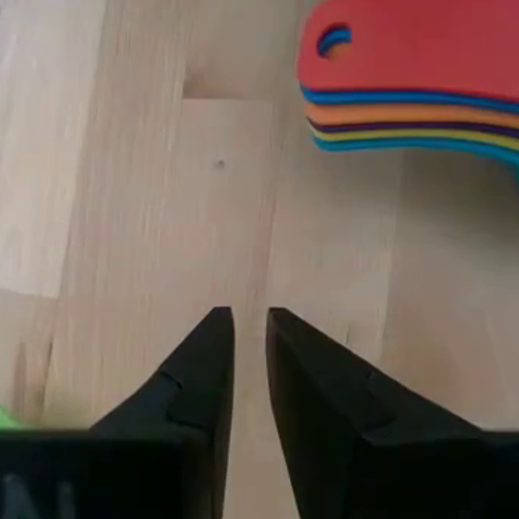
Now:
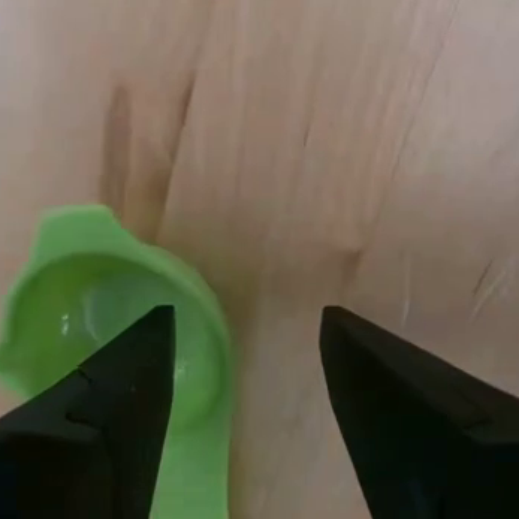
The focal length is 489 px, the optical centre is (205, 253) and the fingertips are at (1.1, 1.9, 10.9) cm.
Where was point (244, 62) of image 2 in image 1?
[72, 332]
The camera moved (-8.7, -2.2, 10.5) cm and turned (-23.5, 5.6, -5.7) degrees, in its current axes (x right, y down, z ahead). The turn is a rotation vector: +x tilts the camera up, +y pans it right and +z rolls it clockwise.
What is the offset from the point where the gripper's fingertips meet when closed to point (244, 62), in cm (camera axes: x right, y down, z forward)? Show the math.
Same point in image 1: (72, 332)
Lens distortion: small
With the camera's turn undone = (72, 332) rotated by (23.5, -5.6, 5.7) degrees = (17, 110)
Shift in x = 17 - 244 = -227 px
Pixels from centre = 17 - 205 = -188 px
Depth = (focal length * move right - pixels from centre * move ahead) / shift = (489 * (-8.7) - (-188) * 10.5) / (-227) = (-4254.3 - (-1974)) / (-227) = -2280.3 / (-227) = 10.0 cm
Right of the camera = (x - centre x) * depth / focal length = (244 - 205) * 10.0 / 489 = 0.8 cm
Down from the camera = (y - centre y) * depth / focal length = (62 - 253) * 10.0 / 489 = -3.9 cm
Offset = (right, down, depth) - fingertips = (0.8, -3.9, 10.0) - (1.1, 1.9, 10.9) = (-0.3, -5.8, -0.9) cm
Between the fingers? no
